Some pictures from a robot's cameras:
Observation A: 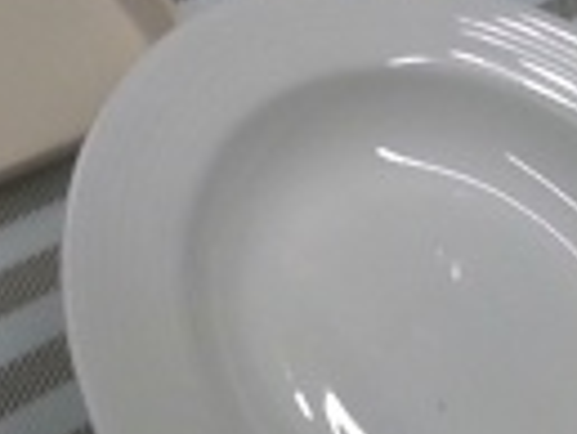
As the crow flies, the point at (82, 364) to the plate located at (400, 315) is 9.7 centimeters.
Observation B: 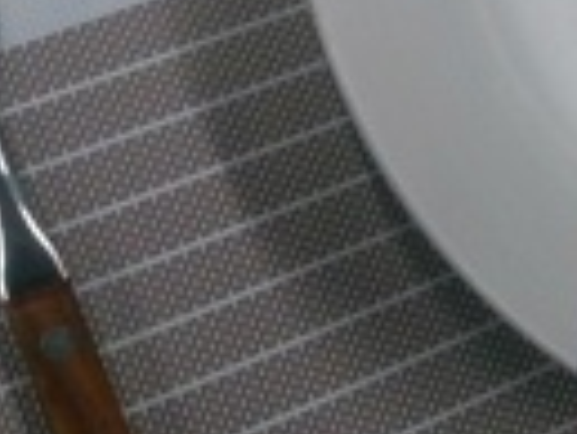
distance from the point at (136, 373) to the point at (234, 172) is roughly 4.6 centimeters
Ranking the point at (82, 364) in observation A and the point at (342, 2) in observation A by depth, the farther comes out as the point at (342, 2) in observation A.
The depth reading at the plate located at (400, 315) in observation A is 26.5 centimeters.
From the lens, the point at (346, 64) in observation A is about 28.2 centimeters away.
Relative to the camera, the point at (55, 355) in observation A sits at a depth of 23.6 centimeters.
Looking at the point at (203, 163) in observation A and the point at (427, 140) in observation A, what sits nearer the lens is the point at (203, 163) in observation A.
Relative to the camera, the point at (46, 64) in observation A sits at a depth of 28.0 centimeters.
